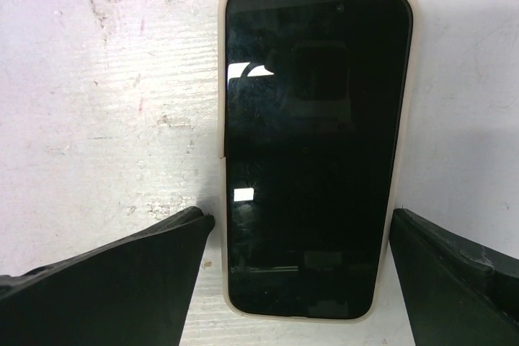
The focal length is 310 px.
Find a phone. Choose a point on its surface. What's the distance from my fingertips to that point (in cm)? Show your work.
Where the fingertips would meet: at (296, 211), depth ≈ 14.9 cm
Phone: at (314, 53), depth ≈ 12.2 cm
Forward = object depth - fingertip depth = 12.2 - 14.9 = -2.7 cm
Right of the fingertips ≈ 0.8 cm
Down from the fingertips ≈ -6.5 cm
Distance = √(forward² + right² + down²) = √((-2.7)² + 0.8² + (-6.5)²) = 7.1 cm
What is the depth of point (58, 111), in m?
0.135
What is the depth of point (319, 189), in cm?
13.9
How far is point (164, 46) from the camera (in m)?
0.127
